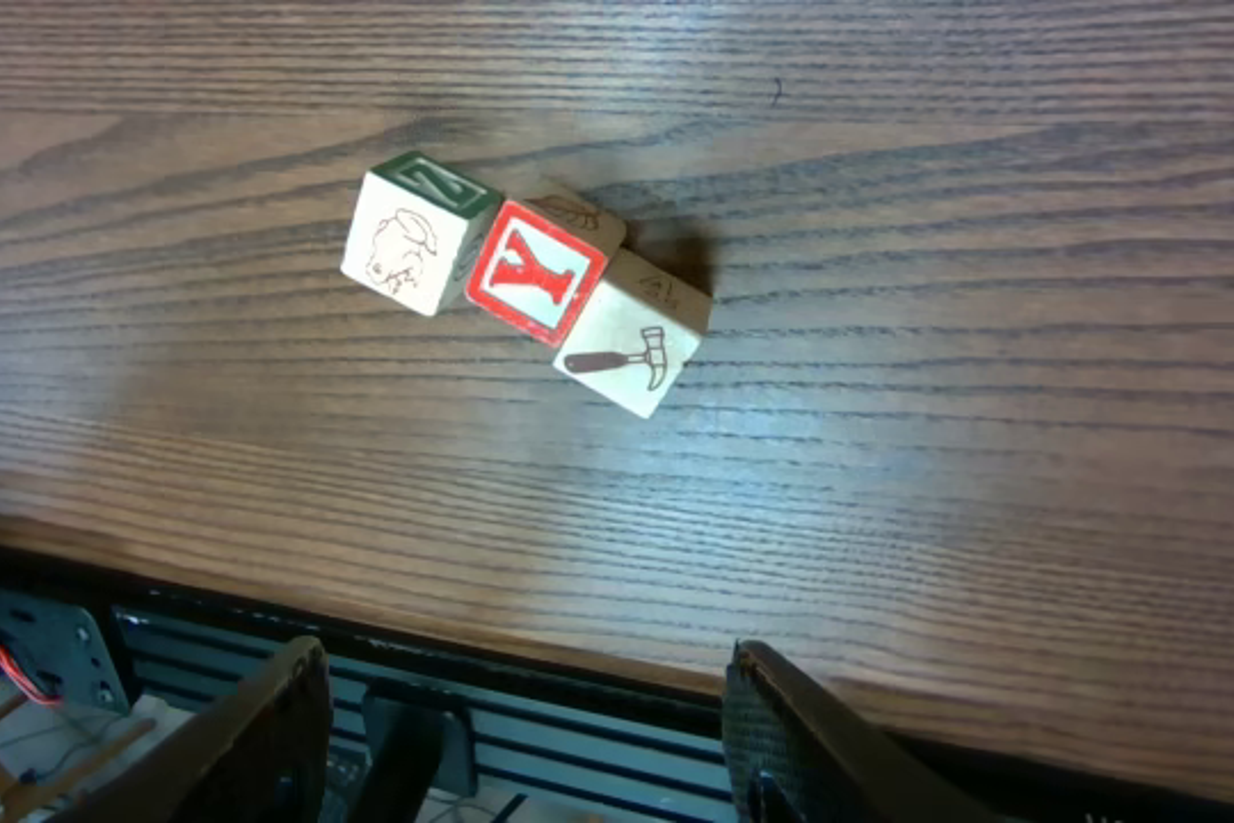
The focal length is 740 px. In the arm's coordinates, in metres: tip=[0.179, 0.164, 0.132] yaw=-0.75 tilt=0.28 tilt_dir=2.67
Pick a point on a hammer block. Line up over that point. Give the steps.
Hammer block: pixel (638, 330)
Spot straight below the gripper: (642, 340)
Offset right in the picture ≈ -0.001 m
Offset up in the picture ≈ 0.003 m
Picture right, in the arm's axes = (cos(yaw), sin(yaw)) = (cos(-0.75), sin(-0.75)) = (0.732, -0.682)
Picture up, in the arm's axes = (-sin(yaw), cos(yaw)) = (0.682, 0.732)
Move = offset right * picture right + offset up * picture up = -0.001 * (0.732, -0.682) + 0.003 * (0.682, 0.732) = (0.001, 0.003) m
Goal = tip + move = (0.179, 0.164) + (0.001, 0.003) = (0.180, 0.167) m
Distance to move = sqrt(0.001^2 + 0.003^2) = 0.003 m
Lined up to begin with (within 0.02 m)? 0.003 < 0.02, so yes
